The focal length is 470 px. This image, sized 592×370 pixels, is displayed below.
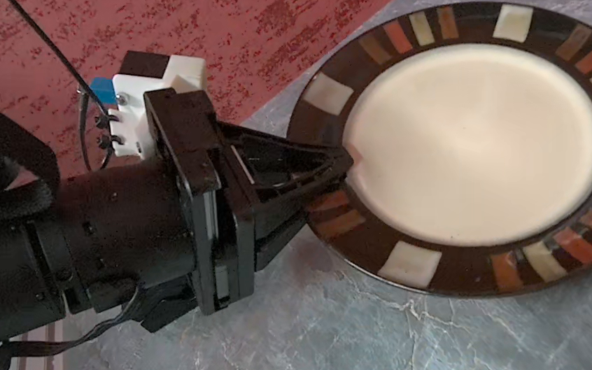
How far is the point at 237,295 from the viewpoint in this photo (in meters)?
0.274

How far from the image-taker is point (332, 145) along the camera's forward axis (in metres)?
0.306

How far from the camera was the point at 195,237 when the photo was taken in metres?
0.228

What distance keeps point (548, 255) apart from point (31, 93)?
18.12 inches

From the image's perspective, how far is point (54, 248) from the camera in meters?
0.218

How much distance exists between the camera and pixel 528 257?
217 millimetres

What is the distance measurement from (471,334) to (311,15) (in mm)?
386

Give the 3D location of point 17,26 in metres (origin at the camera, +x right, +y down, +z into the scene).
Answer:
(-0.221, -0.122, 0.463)

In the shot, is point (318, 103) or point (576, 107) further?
point (318, 103)

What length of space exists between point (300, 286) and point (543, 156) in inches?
7.08

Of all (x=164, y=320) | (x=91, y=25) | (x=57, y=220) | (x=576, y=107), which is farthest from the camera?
(x=91, y=25)

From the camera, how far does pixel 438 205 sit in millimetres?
264

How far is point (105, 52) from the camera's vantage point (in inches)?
19.30

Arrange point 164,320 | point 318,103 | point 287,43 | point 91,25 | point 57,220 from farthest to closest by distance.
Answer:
point 287,43
point 91,25
point 164,320
point 318,103
point 57,220

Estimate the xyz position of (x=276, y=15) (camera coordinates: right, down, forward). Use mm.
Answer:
(-14, -165, 516)

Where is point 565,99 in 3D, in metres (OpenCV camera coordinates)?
(0.169, -0.051, 0.269)

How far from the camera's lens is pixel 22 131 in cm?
20.9

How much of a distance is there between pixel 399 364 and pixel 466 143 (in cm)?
13.2

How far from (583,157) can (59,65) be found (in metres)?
0.446

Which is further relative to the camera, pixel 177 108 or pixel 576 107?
pixel 576 107

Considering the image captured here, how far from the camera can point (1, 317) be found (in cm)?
21.4

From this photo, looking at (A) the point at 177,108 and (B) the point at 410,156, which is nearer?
(A) the point at 177,108

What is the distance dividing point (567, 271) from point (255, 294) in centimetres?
22.0
